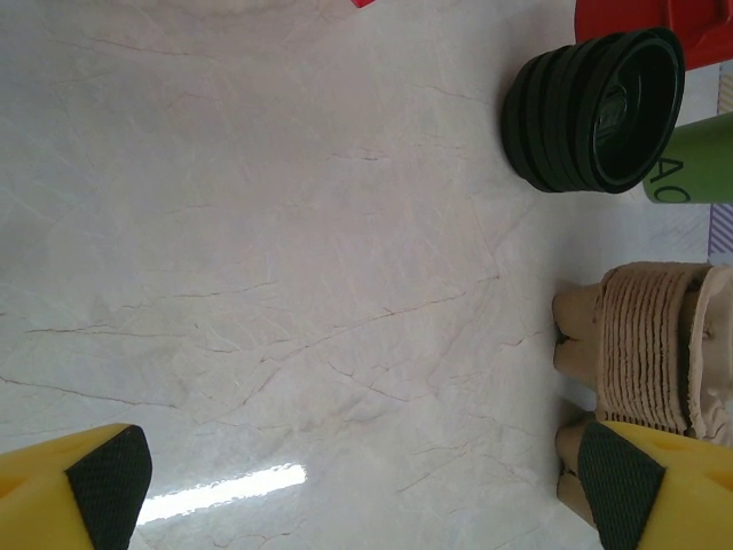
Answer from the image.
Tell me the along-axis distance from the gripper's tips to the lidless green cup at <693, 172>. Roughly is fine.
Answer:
about 31 cm
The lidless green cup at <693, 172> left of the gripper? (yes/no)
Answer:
no
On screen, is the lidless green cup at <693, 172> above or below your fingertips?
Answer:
above
